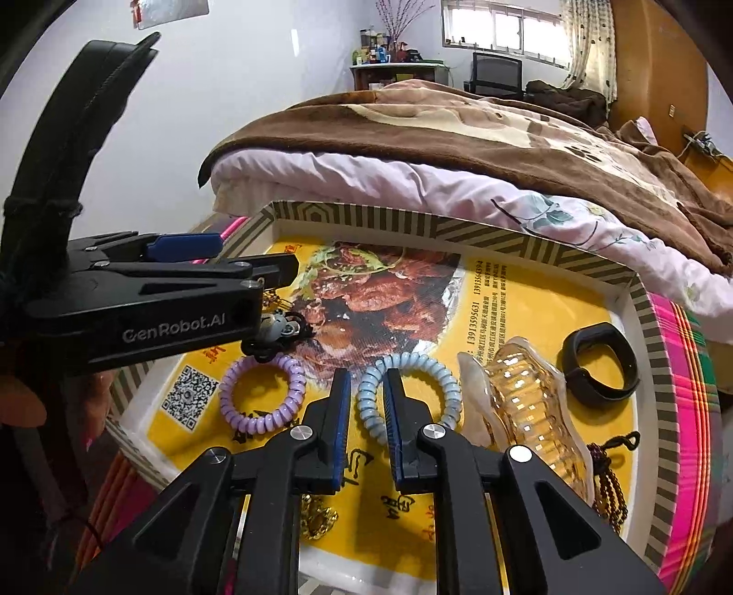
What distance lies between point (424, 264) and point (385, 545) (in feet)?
0.608

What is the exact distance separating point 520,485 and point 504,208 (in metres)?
0.428

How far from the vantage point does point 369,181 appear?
1.538 ft

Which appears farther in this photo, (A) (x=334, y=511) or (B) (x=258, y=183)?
(B) (x=258, y=183)

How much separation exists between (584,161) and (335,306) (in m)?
0.828

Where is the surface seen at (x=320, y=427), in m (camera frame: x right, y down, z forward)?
(-0.014, 0.038, 0.083)

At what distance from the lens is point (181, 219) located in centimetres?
109.4

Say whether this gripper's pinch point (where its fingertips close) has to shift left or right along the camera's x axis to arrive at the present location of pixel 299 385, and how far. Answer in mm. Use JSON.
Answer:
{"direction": "left", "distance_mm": 35}

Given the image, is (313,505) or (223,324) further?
(313,505)

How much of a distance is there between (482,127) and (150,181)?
129.2 cm

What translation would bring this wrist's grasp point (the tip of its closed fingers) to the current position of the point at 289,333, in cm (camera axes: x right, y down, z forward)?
(-4.3, -2.2, 2.4)

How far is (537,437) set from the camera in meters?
0.078

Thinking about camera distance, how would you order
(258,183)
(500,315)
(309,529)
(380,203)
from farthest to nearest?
(258,183) > (380,203) > (500,315) > (309,529)

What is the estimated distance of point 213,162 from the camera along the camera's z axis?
1.959ft

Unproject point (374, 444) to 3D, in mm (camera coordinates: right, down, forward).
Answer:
(5, 67, 126)

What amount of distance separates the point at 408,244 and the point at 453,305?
0.226ft

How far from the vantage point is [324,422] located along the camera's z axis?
0.277ft

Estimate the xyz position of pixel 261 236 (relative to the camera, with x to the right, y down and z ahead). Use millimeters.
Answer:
(-92, -63, 236)

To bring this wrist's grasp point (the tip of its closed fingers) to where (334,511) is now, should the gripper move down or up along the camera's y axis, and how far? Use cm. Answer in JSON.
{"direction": "down", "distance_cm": 5.8}

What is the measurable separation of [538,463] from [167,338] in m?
0.112

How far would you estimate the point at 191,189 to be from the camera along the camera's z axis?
108.5 centimetres

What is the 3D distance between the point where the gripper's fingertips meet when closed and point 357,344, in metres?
0.039

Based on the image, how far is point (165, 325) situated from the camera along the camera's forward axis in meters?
0.067

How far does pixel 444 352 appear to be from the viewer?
0.157 m

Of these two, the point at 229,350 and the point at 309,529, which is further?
the point at 229,350

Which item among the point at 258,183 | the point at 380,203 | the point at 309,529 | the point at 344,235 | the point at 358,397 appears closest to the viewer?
the point at 309,529

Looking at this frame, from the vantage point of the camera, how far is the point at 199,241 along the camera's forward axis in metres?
0.161
